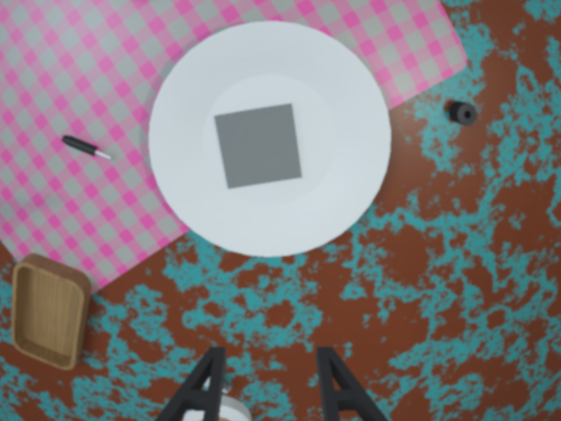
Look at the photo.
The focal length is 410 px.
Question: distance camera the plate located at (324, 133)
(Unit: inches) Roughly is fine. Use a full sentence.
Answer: Measured from the camera, the plate located at (324, 133) is 14 in away.

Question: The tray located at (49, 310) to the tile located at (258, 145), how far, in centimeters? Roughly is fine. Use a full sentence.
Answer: The tray located at (49, 310) and the tile located at (258, 145) are 31 cm apart.

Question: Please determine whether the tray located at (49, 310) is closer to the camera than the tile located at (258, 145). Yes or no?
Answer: no

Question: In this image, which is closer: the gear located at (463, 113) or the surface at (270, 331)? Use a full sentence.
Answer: Weighing the gear located at (463, 113) against the surface at (270, 331) for camera distance, the nearer is the gear located at (463, 113).

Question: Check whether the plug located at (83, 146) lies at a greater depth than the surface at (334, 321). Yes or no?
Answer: no

